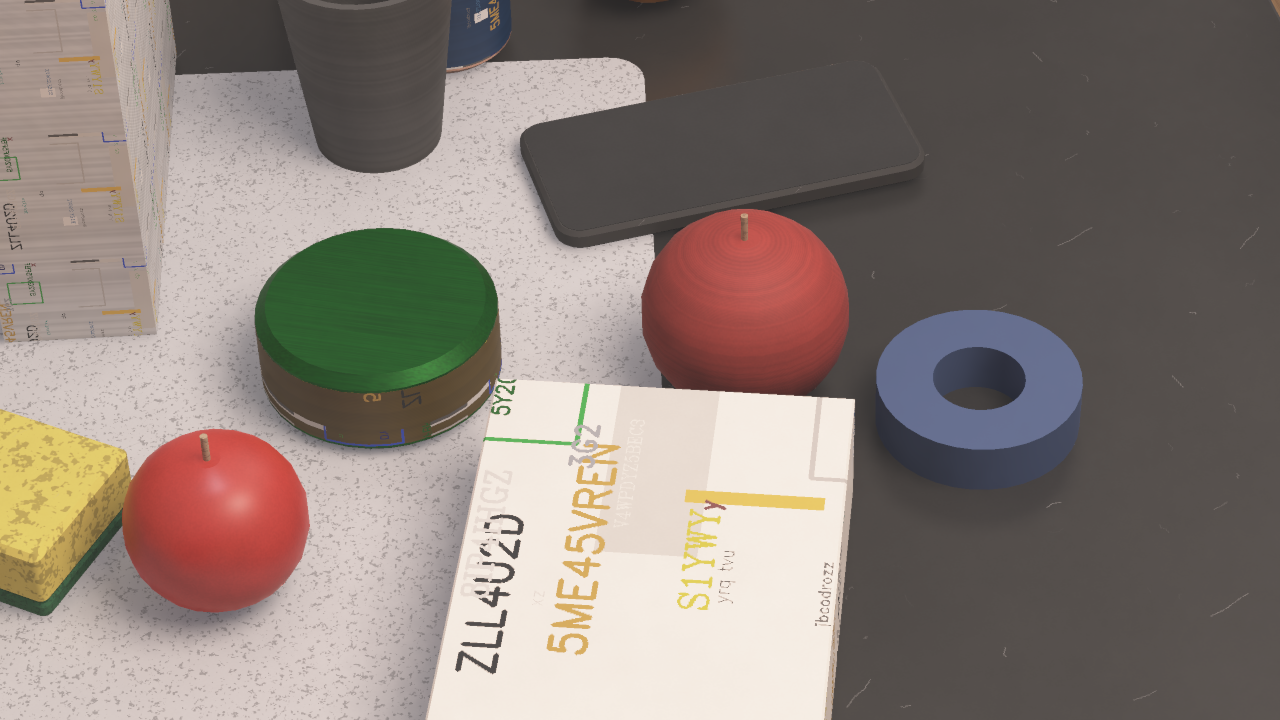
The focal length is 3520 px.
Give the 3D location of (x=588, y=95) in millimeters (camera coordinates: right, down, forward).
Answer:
(-20, -102, 1363)

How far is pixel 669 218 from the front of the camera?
4.254 feet

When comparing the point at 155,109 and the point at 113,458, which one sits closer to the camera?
the point at 113,458

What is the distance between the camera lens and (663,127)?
4.376ft

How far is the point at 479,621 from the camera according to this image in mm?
1098

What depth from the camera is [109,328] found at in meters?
1.262

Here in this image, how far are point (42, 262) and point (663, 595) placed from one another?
27.8 centimetres

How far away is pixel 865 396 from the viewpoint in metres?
1.236

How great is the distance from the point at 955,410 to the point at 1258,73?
24.6 centimetres

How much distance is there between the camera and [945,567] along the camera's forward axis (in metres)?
1.173

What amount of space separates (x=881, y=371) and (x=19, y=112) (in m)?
0.308

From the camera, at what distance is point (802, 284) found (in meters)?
1.191

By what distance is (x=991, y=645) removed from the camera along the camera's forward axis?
1.147 m

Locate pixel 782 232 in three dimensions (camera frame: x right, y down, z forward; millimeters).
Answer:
(49, -44, 1202)

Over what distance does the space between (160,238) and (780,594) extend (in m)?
0.314

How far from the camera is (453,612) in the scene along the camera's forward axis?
1.101m

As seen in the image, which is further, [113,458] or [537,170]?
[537,170]

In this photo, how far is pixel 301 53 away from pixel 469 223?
0.088 metres

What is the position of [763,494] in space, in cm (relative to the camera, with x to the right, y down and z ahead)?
(4.0, 4.3, 113.6)

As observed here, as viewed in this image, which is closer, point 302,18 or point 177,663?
point 177,663

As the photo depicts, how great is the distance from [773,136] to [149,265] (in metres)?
0.242
